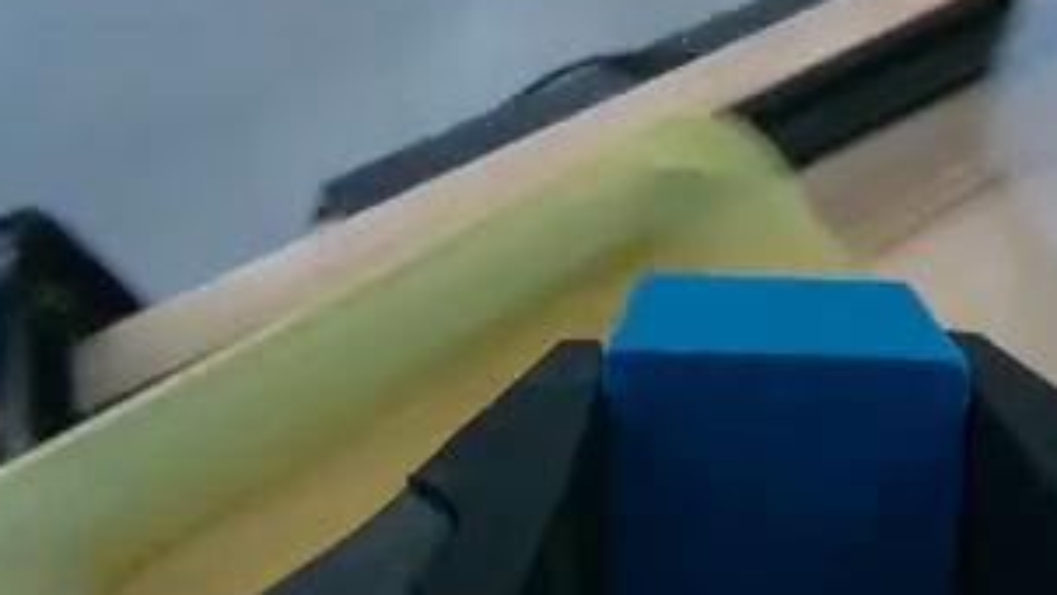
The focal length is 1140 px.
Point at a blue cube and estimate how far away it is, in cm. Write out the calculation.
Position in the image: (782, 383)
Edge pixels: (610, 478), (960, 491)
Span in the image = sqrt((960 - 610)^2 + (491 - 478)^2) = 350 px
Physical span ≈ 2.8 cm
Depth = focal length * physical span / span in the image = 1140 * 2.8 / 350 = 9.1 cm
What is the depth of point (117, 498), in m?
0.24
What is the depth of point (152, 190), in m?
1.20
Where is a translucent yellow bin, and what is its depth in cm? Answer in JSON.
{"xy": [159, 512], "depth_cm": 25.3}
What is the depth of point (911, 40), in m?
0.32
